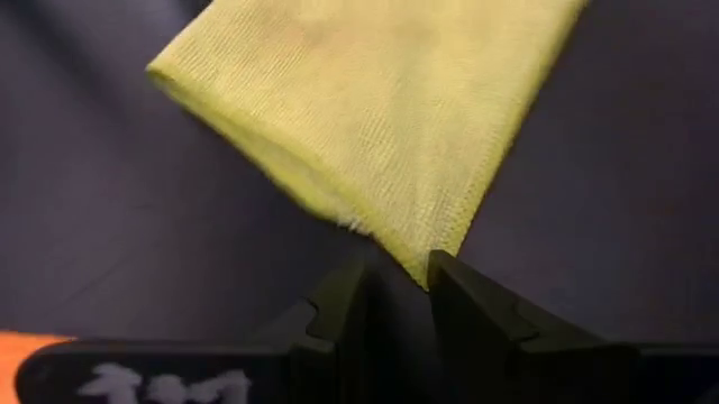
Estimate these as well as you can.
Not the pixel distance, the real one: how far is the spot at pixel (322, 108) from the spot at pixel (117, 211) in cm? Digits only.
=> 9.8
Which has the larger distance to the camera, the spot at pixel (396, 239) or the spot at pixel (117, 211)?
=> spot at pixel (117, 211)
For this image, determine the depth of the spot at pixel (115, 189). Report lengths in cm. Digits only.
=> 15.8
If you measured straight from the spot at pixel (627, 40) to the spot at pixel (302, 219) with a ruler, what would you get in cm? Digits only.
=> 12.8
what is distance of the spot at pixel (627, 40) to the camera
Report lengths in cm. Digits only.
=> 12.4
